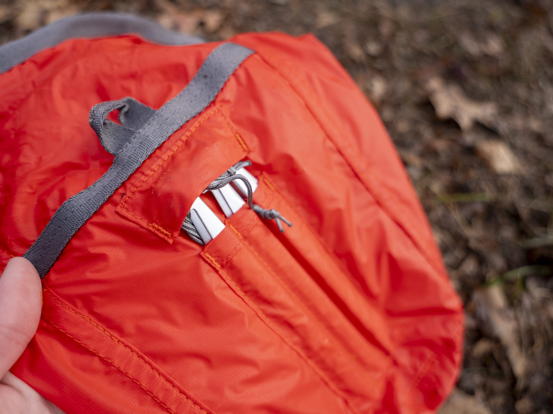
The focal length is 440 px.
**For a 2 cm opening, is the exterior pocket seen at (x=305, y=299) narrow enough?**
no

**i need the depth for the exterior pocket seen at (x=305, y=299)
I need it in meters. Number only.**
0.198

